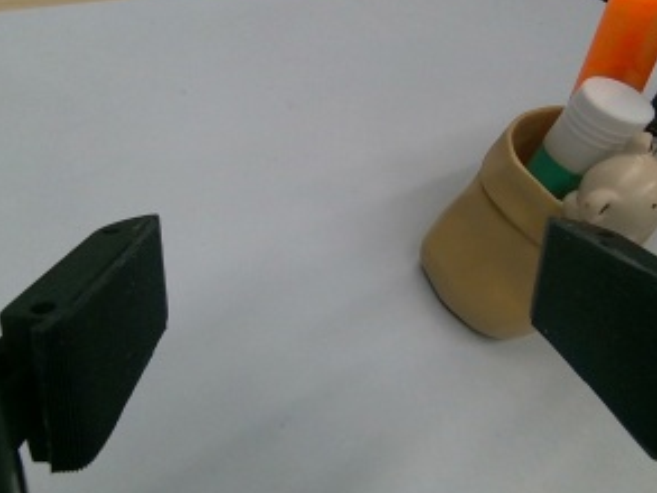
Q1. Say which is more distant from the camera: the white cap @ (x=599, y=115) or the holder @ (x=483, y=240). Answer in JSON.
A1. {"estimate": "holder"}

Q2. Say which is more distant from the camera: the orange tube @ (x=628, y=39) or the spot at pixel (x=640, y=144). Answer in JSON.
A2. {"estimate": "orange tube @ (x=628, y=39)"}

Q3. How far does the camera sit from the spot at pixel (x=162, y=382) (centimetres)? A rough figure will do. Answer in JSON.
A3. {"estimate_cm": 18}

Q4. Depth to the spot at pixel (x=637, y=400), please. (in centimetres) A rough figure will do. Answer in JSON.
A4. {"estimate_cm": 8}

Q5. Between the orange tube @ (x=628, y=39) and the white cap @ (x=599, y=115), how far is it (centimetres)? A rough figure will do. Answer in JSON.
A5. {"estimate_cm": 5}

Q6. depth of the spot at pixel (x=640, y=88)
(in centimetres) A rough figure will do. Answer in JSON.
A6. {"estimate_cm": 20}

